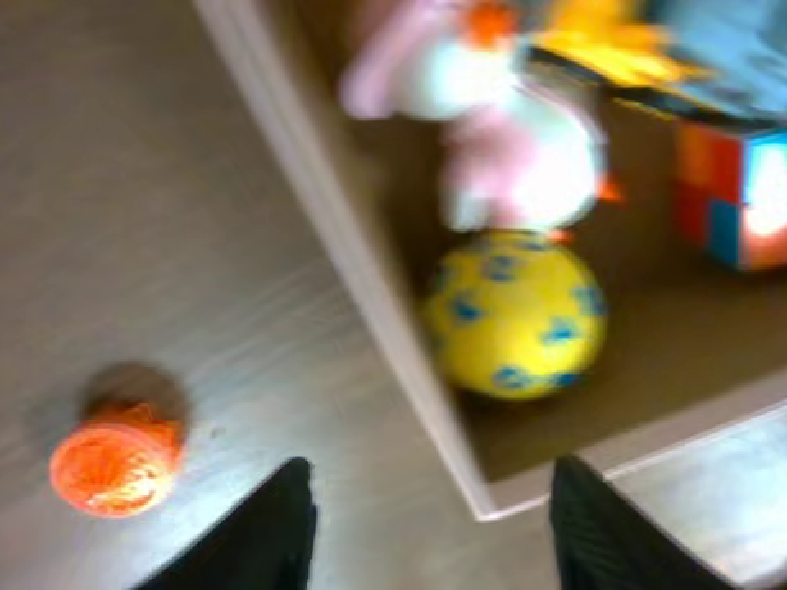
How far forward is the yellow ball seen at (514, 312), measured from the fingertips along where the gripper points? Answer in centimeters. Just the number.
9.1
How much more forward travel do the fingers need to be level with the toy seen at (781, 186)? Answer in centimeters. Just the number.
11.7
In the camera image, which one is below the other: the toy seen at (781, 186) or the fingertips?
the fingertips
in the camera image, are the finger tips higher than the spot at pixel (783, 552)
yes
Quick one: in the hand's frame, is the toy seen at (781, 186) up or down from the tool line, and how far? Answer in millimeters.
up 24
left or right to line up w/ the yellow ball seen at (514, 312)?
right
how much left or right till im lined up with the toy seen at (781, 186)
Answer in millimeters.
right 124
